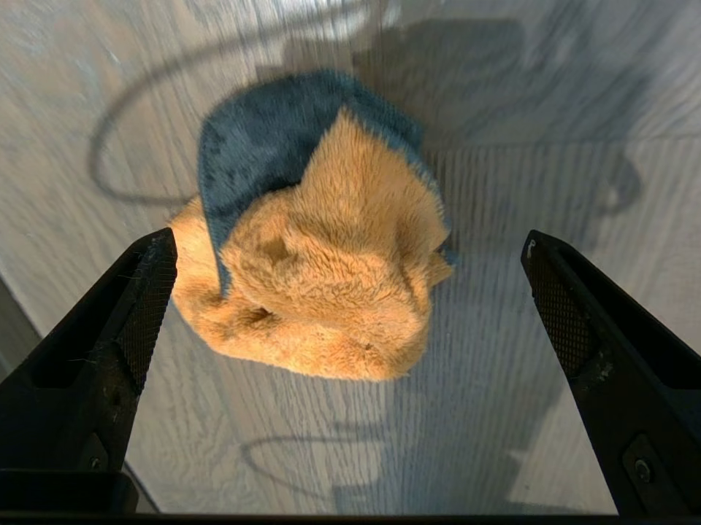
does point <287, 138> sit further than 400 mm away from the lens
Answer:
No
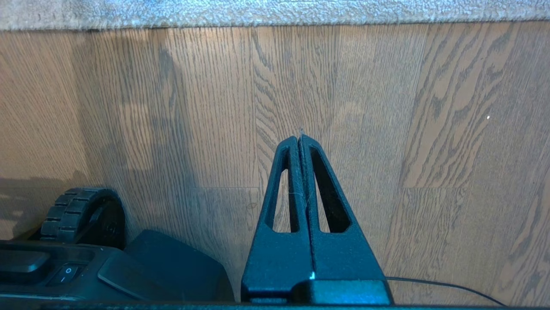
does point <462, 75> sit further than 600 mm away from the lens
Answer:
No
